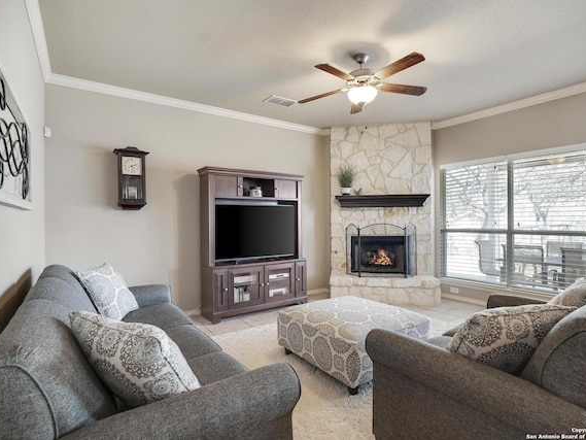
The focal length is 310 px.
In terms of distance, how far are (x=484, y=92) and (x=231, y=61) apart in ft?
9.96

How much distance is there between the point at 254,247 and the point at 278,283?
0.61 m

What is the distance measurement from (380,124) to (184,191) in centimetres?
322

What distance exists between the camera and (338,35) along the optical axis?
259 cm

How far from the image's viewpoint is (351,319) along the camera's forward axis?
7.94 ft

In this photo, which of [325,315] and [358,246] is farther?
[358,246]

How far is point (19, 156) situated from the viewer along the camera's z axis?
5.82ft

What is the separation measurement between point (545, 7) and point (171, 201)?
13.0 feet

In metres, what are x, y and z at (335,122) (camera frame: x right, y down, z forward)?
(0.66, -1.54, 4.94)

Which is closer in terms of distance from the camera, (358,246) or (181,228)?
(181,228)

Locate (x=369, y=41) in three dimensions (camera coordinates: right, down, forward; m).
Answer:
(0.65, -1.53, 2.70)

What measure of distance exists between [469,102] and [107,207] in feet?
15.5

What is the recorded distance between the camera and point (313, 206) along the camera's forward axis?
17.4ft

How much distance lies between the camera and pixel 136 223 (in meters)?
3.69

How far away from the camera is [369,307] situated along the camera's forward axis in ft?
8.86

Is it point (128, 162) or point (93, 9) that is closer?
point (93, 9)

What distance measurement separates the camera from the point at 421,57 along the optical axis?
2342mm

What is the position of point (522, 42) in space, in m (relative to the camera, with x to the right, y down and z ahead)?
(1.98, -1.53, 2.75)

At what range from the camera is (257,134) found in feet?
15.4

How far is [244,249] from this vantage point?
13.7 feet

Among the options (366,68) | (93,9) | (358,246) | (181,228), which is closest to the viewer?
(93,9)

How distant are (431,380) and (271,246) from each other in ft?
10.4

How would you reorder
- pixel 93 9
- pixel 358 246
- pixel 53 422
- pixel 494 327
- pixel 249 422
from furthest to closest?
pixel 358 246 > pixel 93 9 > pixel 494 327 > pixel 249 422 > pixel 53 422
